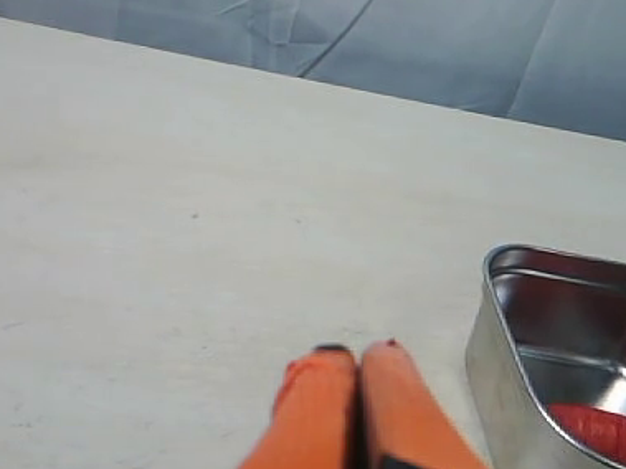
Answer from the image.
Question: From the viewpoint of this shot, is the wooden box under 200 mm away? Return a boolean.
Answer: I don't see the wooden box anywhere in the frame.

Question: please estimate depth for the box
In mm, please. Roughly is fine. Tell me briefly.
Answer: Around 332 mm.

Question: is point 415,243 closer than 1000 mm to the camera
Return a boolean.
Answer: True

